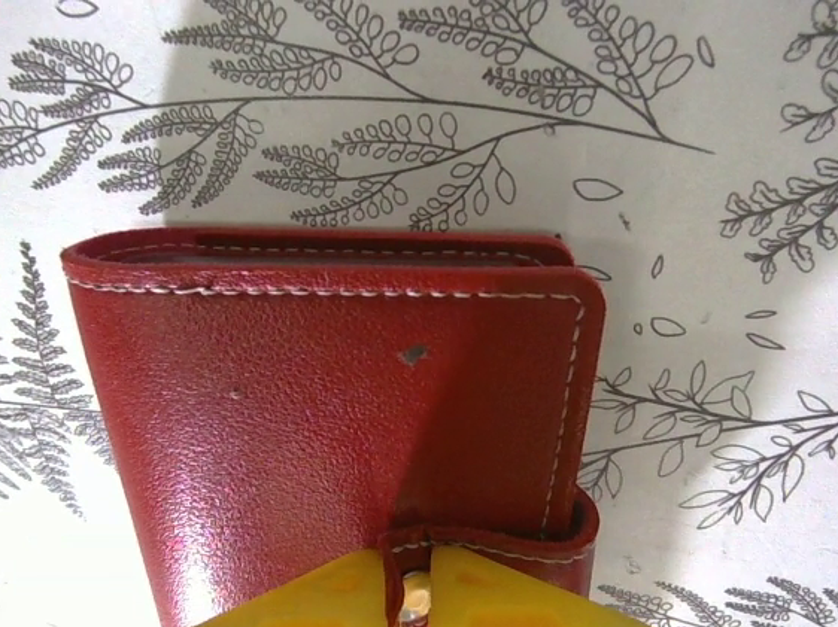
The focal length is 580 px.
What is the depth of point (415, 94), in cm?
7.9
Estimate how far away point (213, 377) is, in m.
0.08
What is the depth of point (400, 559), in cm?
9.0
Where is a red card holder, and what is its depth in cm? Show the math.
Position in the image: (321, 395)
Edge pixels: (110, 434), (590, 395)
Size in the image = √((590 − 110)² + (434 − 395)²) = 482 px
Actual size ≈ 7.3 cm
Distance = focal length × actual size ÷ size in the image = 580 × 7.3 ÷ 482 = 8.8 cm
